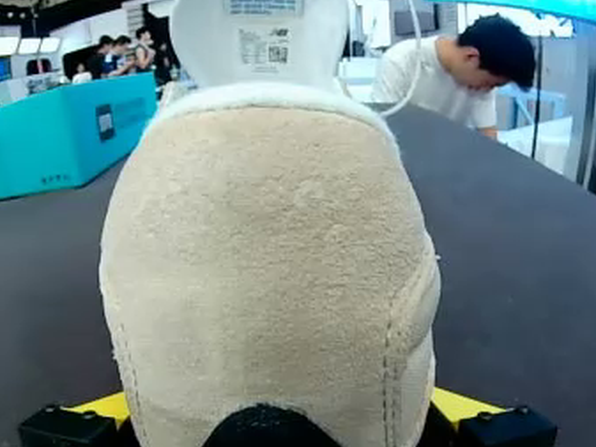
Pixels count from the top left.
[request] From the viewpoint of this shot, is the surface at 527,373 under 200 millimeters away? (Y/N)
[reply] Y
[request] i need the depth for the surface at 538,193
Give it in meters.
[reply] It's 0.350 meters away.
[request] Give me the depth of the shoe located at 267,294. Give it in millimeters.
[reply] The shoe located at 267,294 sits about 63 millimeters away.
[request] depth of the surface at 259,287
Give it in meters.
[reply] Approximately 0.063 meters.
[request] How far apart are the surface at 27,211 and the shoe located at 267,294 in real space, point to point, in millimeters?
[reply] Best guess: 460 millimeters.
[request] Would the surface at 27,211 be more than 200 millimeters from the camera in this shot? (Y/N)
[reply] Y
